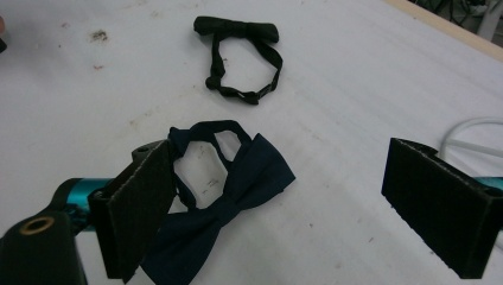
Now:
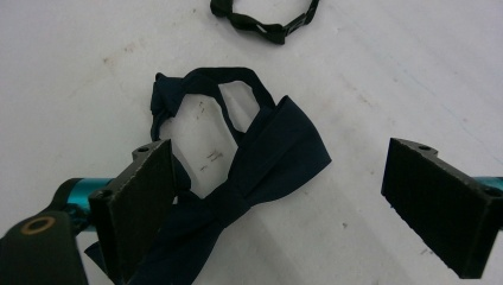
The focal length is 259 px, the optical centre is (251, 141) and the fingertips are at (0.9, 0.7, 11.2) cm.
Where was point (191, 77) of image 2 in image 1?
[194, 128]
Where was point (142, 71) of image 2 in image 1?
[158, 129]
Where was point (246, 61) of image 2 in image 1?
[232, 117]
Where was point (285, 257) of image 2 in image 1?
[268, 251]
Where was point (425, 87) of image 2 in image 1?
[359, 126]
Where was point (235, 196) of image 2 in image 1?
[228, 203]
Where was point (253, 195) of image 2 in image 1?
[241, 201]
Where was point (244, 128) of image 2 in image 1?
[232, 158]
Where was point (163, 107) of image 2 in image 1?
[174, 150]
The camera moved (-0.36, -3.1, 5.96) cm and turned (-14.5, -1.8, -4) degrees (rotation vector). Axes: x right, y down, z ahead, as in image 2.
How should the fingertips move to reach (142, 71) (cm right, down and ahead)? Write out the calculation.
In image 1: (158, 129)
Lens distortion: small
With the camera's turn undone = (158, 129) rotated by (14.5, 1.8, 4) degrees = (166, 55)
Parallax in x = 166 − 142 = 24 px
Pixels from centre = 166 − 251 = -85 px
Depth = (focal length × move right − pixels from centre × move ahead) / parallax = (259 × (-0.36) − (-85) × 5.96) / 24 = (-93.24 − (-506.6)) / 24 = 413.36 / 24 = 17.2 cm
Right of the camera = (x − centre x) × depth / focal length = (142 − 251) × 17.2 / 259 = -7.2 cm
Down from the camera = (y − centre y) × depth / focal length = (71 − 141) × 17.2 / 259 = -4.6 cm
From the fingertips = (right, down, depth) − fingertips = (-7.2, -4.6, 17.2) − (0.9, 0.7, 11.2) = (-8.1, -5.3, 6.0) cm
Between the fingers? no
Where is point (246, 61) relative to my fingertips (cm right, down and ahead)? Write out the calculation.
In image 1: (232, 117)
Lens distortion: small
With the camera's turn undone = (232, 117) rotated by (14.5, 1.8, 4) degrees = (244, 47)
Parallax in y = 47 − 61 = -14 px
Pixels from centre = 47 − 141 = -94 px
Depth = (focal length × move down − pixels from centre × move ahead) / parallax = (259 × (-3.1) − (-94) × 5.96) / (-14) = (-802.9 − (-560.24)) / (-14) = -242.66 / (-14) = 17.3 cm
Right of the camera = (x − centre x) × depth / focal length = (246 − 251) × 17.3 / 259 = -0.3 cm
Down from the camera = (y − centre y) × depth / focal length = (61 − 141) × 17.3 / 259 = -5.3 cm
From the fingertips = (right, down, depth) − fingertips = (-0.3, -5.3, 17.3) − (0.9, 0.7, 11.2) = (-1.2, -6.0, 6.1) cm
Between the fingers? no
